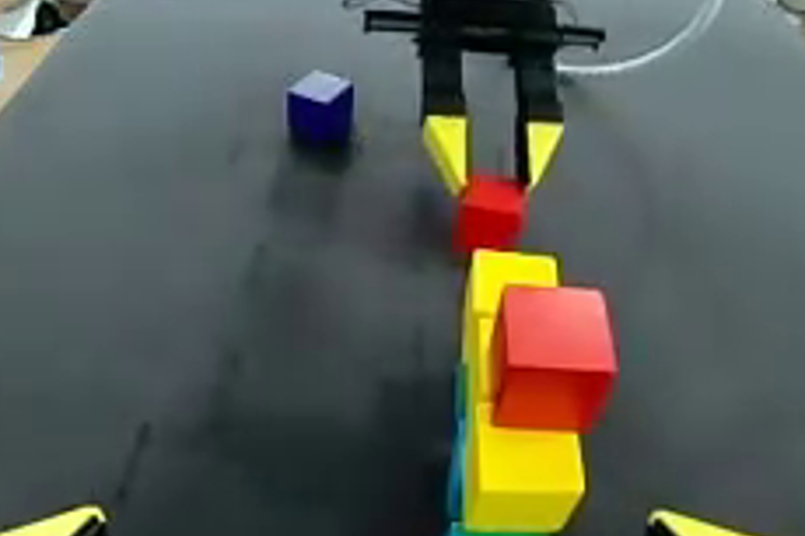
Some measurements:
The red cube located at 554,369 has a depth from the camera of 8 inches.
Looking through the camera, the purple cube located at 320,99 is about 17 inches away.
